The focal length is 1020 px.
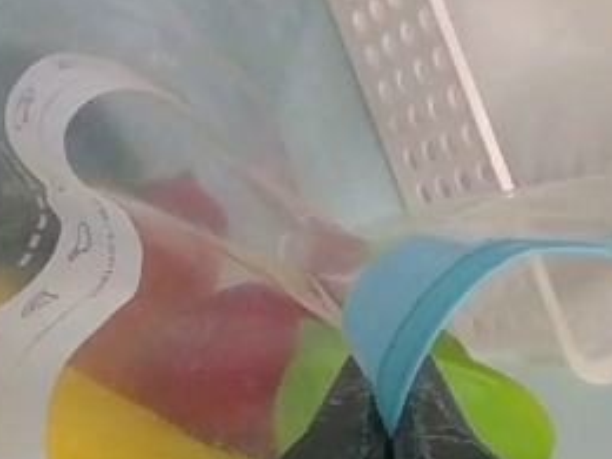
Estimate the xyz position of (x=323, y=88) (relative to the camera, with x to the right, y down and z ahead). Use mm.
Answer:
(9, -59, 427)

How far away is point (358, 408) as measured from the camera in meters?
0.119

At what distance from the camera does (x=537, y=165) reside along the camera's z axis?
1.531 ft

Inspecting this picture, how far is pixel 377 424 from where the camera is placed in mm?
115

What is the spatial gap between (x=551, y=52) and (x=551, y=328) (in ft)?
0.554

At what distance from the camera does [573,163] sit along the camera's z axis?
0.476 m

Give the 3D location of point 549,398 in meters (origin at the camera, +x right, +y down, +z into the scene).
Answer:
(0.112, 0.078, 0.454)

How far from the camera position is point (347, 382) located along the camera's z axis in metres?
0.131

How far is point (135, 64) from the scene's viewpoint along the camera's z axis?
1.270ft

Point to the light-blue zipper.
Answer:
(415,300)

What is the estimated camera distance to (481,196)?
0.372 metres

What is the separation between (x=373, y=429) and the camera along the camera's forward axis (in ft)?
0.367
